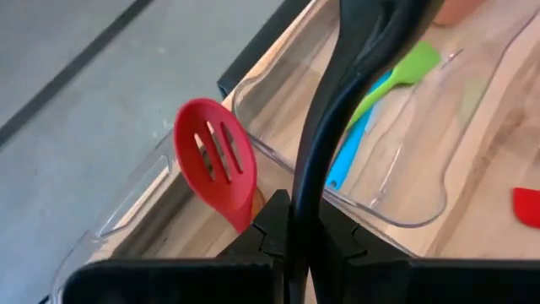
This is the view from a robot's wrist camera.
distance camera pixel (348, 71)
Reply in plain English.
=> The z-distance from the camera to pixel (348, 71) is 6.4 cm.
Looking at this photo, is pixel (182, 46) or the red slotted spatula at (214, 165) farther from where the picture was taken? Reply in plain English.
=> Of pixel (182, 46) and the red slotted spatula at (214, 165), the one sitting further away is pixel (182, 46).
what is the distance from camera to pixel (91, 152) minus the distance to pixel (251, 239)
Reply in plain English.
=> The extra depth of pixel (91, 152) over pixel (251, 239) is 117.5 cm.
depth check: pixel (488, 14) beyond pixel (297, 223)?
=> yes
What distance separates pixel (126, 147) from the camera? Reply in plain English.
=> The distance from the camera to pixel (126, 147) is 124.4 cm.
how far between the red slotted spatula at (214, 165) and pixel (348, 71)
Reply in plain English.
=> The direct distance between the red slotted spatula at (214, 165) and pixel (348, 71) works out to 15.7 cm.
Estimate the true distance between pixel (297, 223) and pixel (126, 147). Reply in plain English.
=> The distance separating pixel (297, 223) and pixel (126, 147) is roughly 134.5 cm.
